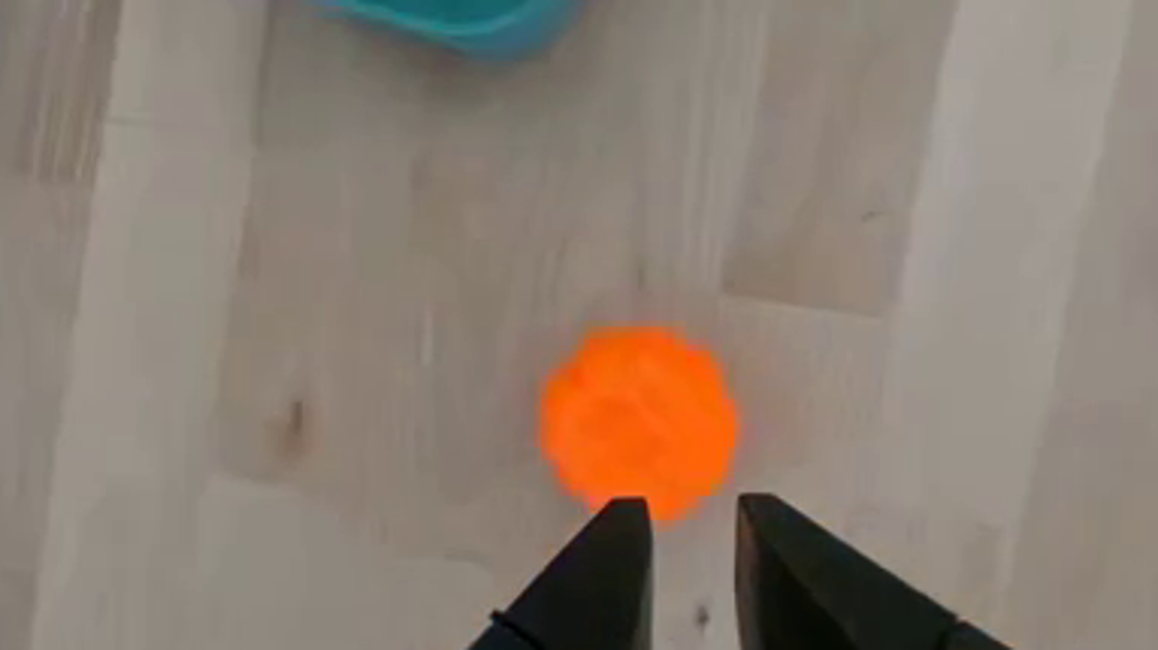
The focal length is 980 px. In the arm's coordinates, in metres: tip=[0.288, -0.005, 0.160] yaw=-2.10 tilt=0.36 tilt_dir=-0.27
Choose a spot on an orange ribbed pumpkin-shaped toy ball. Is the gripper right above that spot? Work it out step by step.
Orange ribbed pumpkin-shaped toy ball: pixel (639, 412)
Spot straight below the gripper: (687, 423)
Gap right in the image: about -0.014 m
Gap up in the image: about 0.004 m
Image right, in the arm's axes = (cos(yaw), sin(yaw)) = (cos(-2.10), sin(-2.10)) = (-0.505, -0.863)
Image up, in the arm's axes = (-sin(yaw), cos(yaw)) = (0.863, -0.505)
Move = gap right * image right + gap up * image up = -0.014 * (-0.505, -0.863) + 0.004 * (0.863, -0.505) = (0.011, 0.010) m
Target = tip + move = (0.288, -0.005) + (0.011, 0.010) = (0.299, 0.005) m
Distance to move = sqrt(0.011^2 + 0.010^2) = 0.015 m
Lined up (within 0.02 m)? 0.015 < 0.02, so yes
